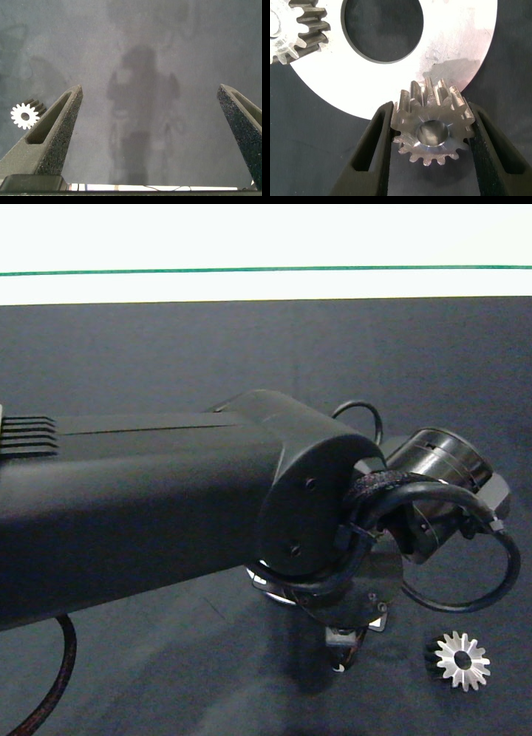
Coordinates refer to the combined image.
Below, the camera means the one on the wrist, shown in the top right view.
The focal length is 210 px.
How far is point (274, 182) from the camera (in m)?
0.200
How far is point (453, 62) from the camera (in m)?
0.139
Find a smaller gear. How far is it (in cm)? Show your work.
Position in the image: (432, 129)
Edge pixels: (429, 164), (436, 85)
Span in the image = sqrt((436 - 429)^2 + (164 - 85)^2) = 79 px
True span: about 4.4 cm
Distance = focal length * true span / span in the image = 210 * 4.4 / 79 = 11.7 cm
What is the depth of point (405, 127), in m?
0.104
